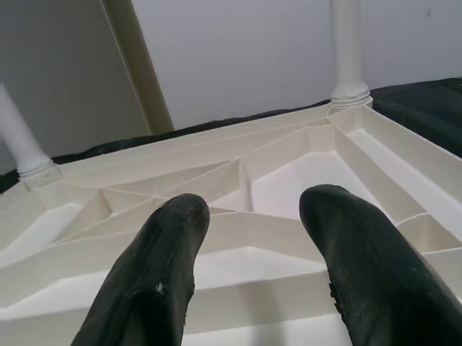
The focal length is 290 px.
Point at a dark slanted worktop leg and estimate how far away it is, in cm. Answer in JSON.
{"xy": [164, 270], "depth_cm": 6.3}
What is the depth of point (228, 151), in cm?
32.7
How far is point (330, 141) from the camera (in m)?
0.313
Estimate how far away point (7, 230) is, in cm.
29.4
